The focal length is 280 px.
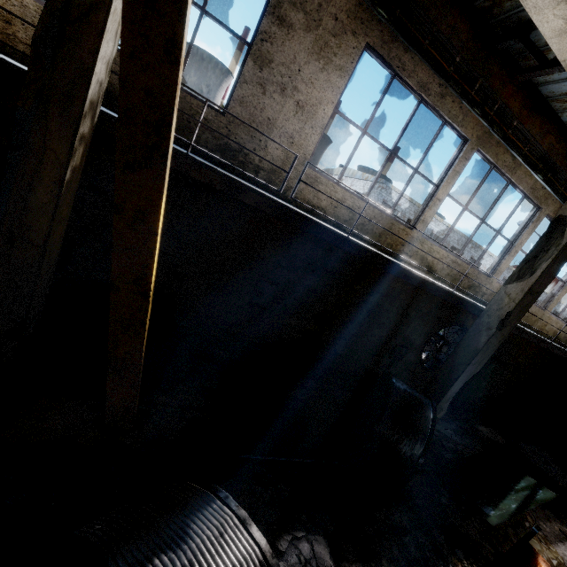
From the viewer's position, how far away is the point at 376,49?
5.88 meters

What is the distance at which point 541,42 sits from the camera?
6.12 m

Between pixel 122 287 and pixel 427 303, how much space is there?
30.5 ft

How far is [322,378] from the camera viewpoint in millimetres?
8547

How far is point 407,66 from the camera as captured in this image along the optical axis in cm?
619

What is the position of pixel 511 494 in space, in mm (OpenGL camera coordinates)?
(4831, -4475, -6004)

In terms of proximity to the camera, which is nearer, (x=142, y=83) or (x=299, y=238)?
(x=142, y=83)

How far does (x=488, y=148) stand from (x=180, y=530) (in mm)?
9942

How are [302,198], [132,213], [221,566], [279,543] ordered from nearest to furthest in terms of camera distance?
[221,566] < [132,213] < [279,543] < [302,198]

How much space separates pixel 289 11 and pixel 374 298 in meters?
6.96

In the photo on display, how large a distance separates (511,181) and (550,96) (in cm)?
211

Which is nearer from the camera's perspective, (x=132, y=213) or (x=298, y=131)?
(x=132, y=213)

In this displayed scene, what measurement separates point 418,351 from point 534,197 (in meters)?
6.08

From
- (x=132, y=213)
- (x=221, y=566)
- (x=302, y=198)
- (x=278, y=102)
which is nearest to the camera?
(x=221, y=566)

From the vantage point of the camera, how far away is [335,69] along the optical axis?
19.1ft

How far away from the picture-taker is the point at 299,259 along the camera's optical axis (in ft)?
24.2

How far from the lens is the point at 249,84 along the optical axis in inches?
217

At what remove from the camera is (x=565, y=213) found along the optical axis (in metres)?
5.52

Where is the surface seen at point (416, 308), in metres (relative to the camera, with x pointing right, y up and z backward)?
(4.40, -0.83, -9.36)

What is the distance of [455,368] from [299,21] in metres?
7.75

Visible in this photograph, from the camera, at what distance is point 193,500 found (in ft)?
6.82

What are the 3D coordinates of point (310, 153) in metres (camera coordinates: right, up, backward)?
(0.61, 2.91, -6.36)

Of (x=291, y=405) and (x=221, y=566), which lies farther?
(x=291, y=405)
